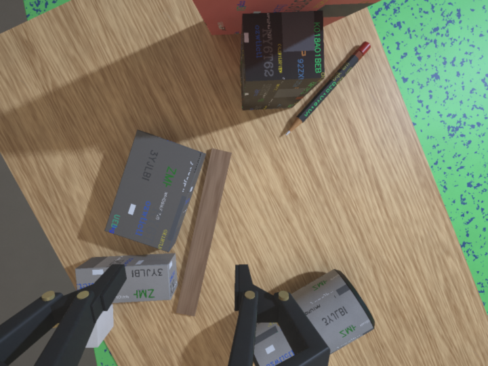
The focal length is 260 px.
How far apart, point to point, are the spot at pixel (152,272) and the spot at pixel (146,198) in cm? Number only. 7.7
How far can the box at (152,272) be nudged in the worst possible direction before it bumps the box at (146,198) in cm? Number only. 1.2
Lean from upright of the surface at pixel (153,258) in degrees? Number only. 0
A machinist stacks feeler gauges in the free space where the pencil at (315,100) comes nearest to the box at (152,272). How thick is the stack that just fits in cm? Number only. 18.4
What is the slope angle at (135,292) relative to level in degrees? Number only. 0
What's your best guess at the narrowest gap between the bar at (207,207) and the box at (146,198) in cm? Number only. 0.5
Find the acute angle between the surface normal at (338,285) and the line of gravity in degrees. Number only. 63
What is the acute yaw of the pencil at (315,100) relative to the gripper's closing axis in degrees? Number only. 49
